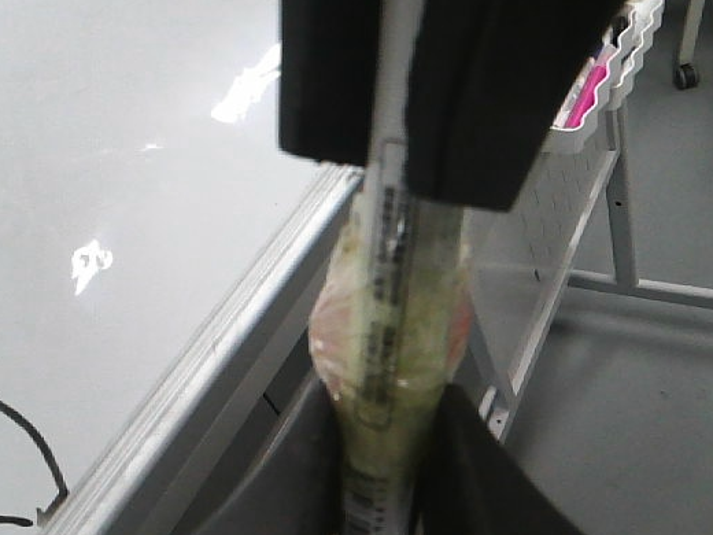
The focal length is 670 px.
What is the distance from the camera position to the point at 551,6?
3.05 inches

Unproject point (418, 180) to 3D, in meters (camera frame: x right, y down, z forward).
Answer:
(0.008, -0.011, 0.085)

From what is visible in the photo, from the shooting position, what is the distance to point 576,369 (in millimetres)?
1225

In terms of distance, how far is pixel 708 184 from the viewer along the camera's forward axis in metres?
1.409

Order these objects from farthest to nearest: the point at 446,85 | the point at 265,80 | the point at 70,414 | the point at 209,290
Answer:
the point at 265,80 > the point at 209,290 > the point at 70,414 > the point at 446,85

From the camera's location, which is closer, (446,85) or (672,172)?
(446,85)

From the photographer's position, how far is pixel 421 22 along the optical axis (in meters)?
0.079

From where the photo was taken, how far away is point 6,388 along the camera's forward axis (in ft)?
0.856

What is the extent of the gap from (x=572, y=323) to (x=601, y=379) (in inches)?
5.39

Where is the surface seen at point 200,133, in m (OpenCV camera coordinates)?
(-0.074, -0.064, 0.325)

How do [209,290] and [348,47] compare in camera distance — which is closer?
[348,47]

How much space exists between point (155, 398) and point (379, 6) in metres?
0.236

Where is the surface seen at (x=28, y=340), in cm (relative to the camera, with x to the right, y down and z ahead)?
(-12.5, 2.8, 26.8)

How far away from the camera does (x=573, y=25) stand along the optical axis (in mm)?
81

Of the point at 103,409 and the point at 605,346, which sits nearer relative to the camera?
the point at 103,409

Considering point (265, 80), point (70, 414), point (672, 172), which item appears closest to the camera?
point (70, 414)

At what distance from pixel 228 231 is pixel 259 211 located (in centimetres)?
2.0

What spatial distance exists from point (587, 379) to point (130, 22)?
1.073 m

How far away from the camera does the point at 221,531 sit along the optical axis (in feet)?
0.239

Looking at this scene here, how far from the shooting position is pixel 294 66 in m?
0.089

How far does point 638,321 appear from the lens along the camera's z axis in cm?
124.9

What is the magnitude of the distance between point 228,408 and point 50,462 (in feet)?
0.257

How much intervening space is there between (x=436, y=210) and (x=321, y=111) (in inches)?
0.80
